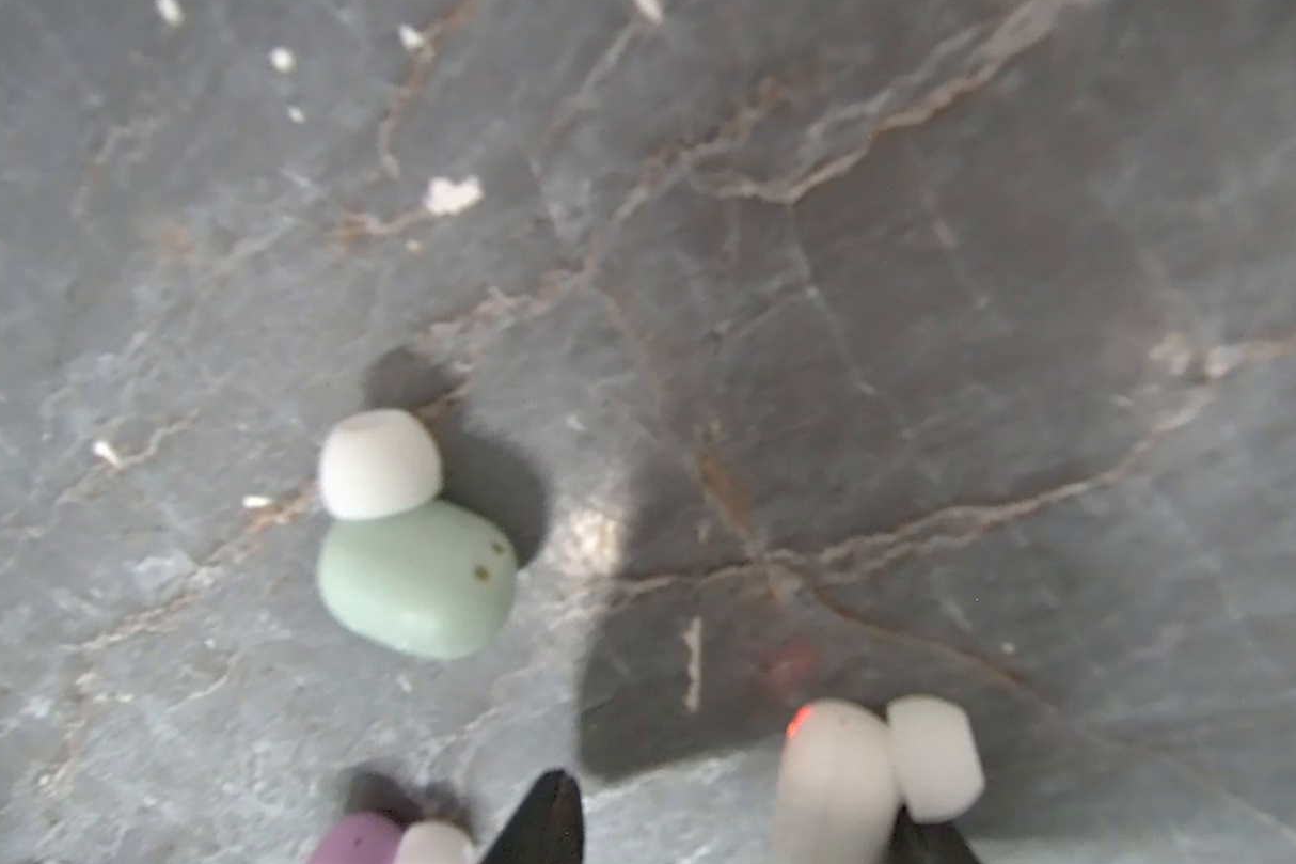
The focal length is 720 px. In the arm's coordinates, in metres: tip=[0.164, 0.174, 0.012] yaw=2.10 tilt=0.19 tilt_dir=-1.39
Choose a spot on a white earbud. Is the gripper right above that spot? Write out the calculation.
White earbud: pixel (831, 800)
Going straight down, the gripper lands at: (731, 778)
Gap right in the image ≈ 0.014 m
Gap up in the image ≈ 0.009 m (measured in the arm's xy plane; from this camera angle, the point appears below the landing spot)
Image right, in the arm's axes = (cos(yaw), sin(yaw)) = (cos(2.10), sin(2.10)) = (-0.505, 0.863)
Image up, in the arm's axes = (-sin(yaw), cos(yaw)) = (-0.863, -0.505)
Move = gap right * image right + gap up * image up = 0.014 * (-0.505, 0.863) + 0.009 * (-0.863, -0.505) = (-0.015, 0.008) m
Goal = tip + move = (0.164, 0.174) + (-0.015, 0.008) = (0.149, 0.182) m
Distance to move = sqrt((-0.015)^2 + 0.008^2) = 0.017 m
Lined up (within 0.02 m)? 0.017 < 0.02, so yes
